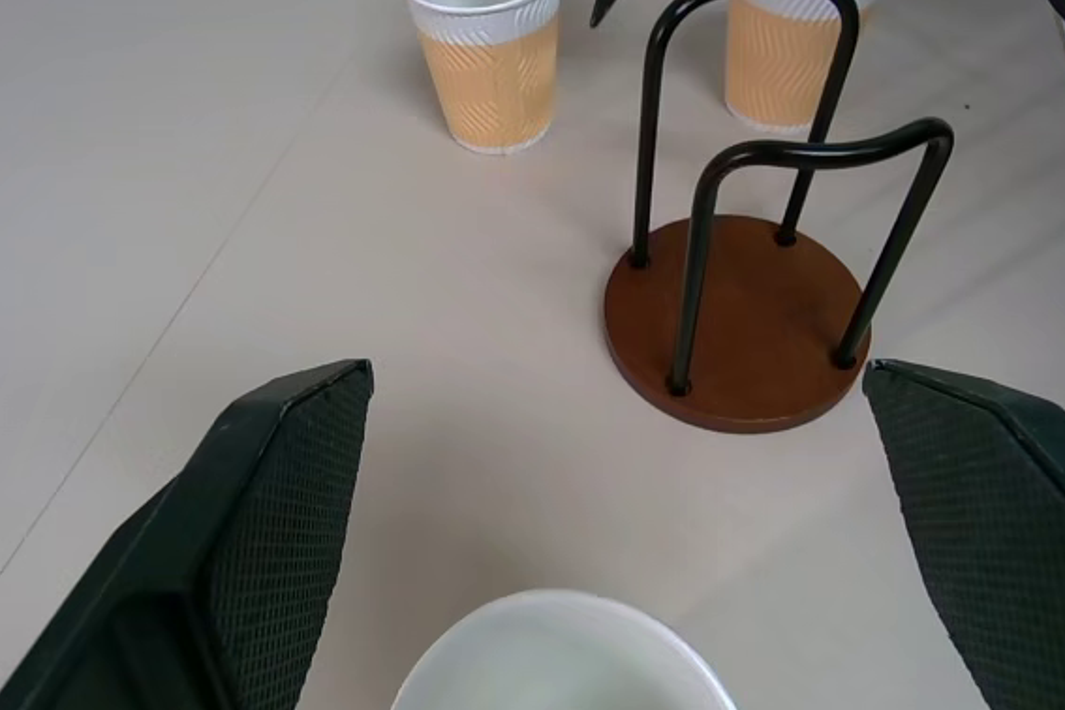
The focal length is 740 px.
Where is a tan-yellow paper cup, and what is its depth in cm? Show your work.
Position in the image: (489, 44)
Opposite edges: (421, 36), (556, 44)
Size in the image = √((556 − 421)² + (44 − 36)²) = 135 px
Physical size ≈ 6.2 cm
Depth = focal length × physical size / size in the image = 740 × 6.2 / 135 = 34.0 cm
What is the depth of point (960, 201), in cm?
33.3
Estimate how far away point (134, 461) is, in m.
0.286
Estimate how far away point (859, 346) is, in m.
0.271
